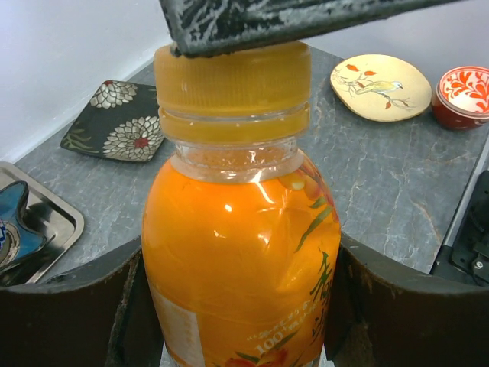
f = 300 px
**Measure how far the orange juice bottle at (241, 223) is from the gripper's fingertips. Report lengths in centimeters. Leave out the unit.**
8.0

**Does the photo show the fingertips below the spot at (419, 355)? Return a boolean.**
false

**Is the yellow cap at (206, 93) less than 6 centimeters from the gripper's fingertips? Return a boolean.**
false

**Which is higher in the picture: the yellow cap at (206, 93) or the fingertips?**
the yellow cap at (206, 93)

